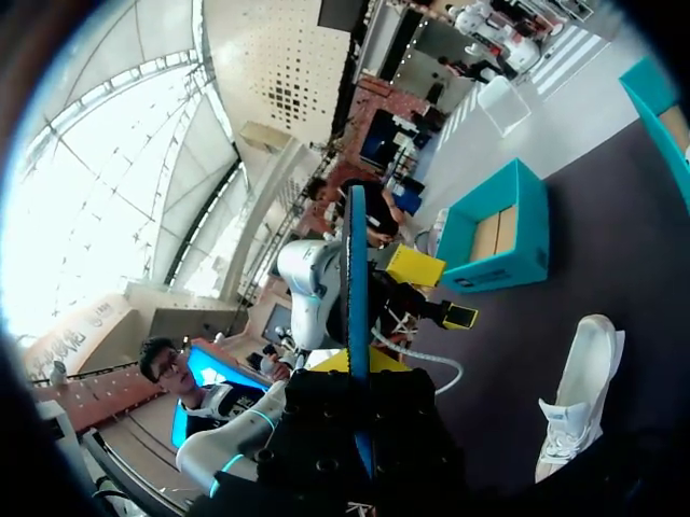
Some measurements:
### Compared with the spot at pixel (189, 191), is the spot at pixel (469, 203) farther from the camera?
No

### Along the viewing direction, how far away is the spot at pixel (185, 268)?
594 centimeters

### Where along the depth axis is the spot at pixel (412, 75), counting from the camera?
471 centimeters

### Verify: the spot at pixel (477, 373) has smaller depth from the camera than the spot at pixel (401, 124).
Yes

